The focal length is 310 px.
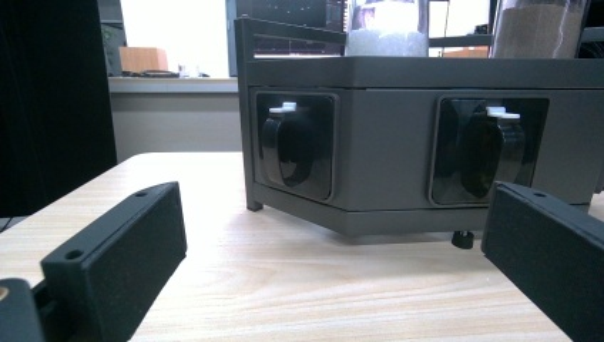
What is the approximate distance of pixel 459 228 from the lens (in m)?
0.248

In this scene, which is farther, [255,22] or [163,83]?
[163,83]

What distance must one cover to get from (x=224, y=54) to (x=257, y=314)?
3.925 metres

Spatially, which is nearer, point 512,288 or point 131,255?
point 131,255

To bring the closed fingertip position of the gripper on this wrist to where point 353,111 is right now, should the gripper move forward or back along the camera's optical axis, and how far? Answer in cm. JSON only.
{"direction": "forward", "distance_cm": 9.7}

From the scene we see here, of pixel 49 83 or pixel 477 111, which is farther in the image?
pixel 49 83

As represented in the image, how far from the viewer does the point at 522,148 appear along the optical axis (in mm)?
208

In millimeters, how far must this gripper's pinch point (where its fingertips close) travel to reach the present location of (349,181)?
115

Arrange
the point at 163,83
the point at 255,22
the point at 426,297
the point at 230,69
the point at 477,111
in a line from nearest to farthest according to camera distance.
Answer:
1. the point at 426,297
2. the point at 477,111
3. the point at 255,22
4. the point at 163,83
5. the point at 230,69

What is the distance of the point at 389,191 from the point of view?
0.764 ft

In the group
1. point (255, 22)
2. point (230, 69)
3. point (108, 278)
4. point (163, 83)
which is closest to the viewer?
point (108, 278)

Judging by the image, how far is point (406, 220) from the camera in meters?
0.242

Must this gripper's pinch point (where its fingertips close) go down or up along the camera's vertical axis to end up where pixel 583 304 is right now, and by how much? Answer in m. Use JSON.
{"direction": "down", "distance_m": 0.021}

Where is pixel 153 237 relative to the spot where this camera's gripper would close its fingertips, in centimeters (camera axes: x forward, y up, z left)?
(-3.6, -0.9, 4.7)

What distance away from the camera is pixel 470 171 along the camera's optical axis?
9.08 inches

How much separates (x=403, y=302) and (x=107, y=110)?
4.614ft

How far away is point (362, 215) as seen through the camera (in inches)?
9.26

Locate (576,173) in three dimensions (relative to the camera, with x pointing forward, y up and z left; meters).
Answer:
(0.248, -0.001, -0.222)

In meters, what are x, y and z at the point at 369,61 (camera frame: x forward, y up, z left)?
(0.203, 0.072, -0.045)

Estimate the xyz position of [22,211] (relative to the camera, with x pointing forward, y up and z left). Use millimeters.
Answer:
(1178, -153, 1073)

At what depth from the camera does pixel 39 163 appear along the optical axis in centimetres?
116.2

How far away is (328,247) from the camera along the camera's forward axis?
0.251m

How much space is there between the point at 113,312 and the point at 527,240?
9.8 cm

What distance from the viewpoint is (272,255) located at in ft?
0.780

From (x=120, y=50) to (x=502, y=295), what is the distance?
4.425 metres

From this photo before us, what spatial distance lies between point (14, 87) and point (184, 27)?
10.120 feet

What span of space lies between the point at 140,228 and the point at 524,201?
3.79 inches
